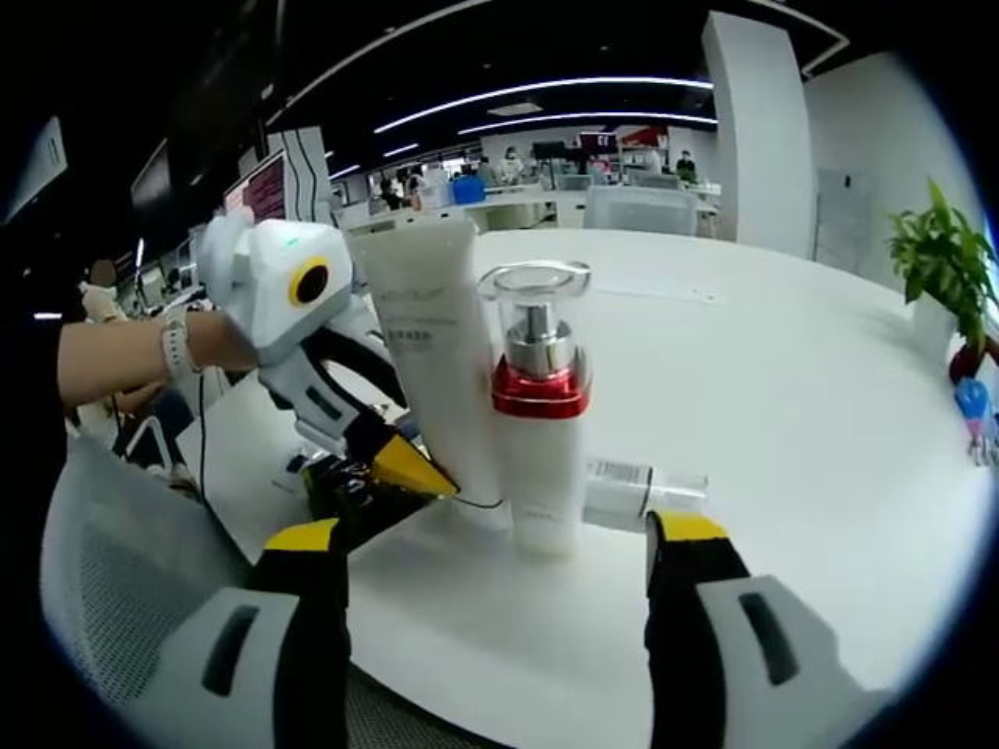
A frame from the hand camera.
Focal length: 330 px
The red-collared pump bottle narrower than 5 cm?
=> yes
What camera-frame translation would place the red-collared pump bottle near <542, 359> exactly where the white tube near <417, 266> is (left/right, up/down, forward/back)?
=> 4.6 cm to the left, then 3.6 cm up, then 0.2 cm forward
